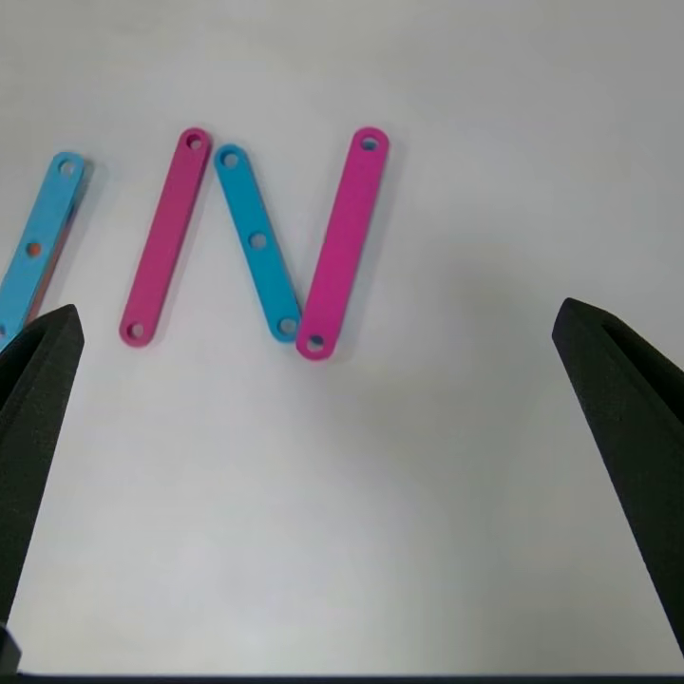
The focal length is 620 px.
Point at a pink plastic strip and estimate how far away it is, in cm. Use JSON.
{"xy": [166, 234], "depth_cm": 33.9}
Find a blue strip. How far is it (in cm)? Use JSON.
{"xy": [268, 269], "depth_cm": 32.8}
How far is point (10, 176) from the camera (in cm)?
36.4
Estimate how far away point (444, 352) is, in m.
0.32
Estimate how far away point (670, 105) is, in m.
0.33
